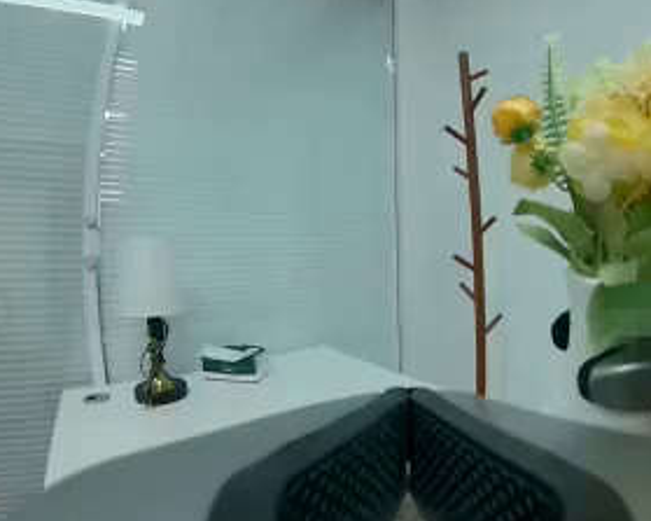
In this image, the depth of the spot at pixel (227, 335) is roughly one hundred five centimetres.
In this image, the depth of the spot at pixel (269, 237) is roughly one hundred eleven centimetres.
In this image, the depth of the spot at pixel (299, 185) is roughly one hundred fifteen centimetres.
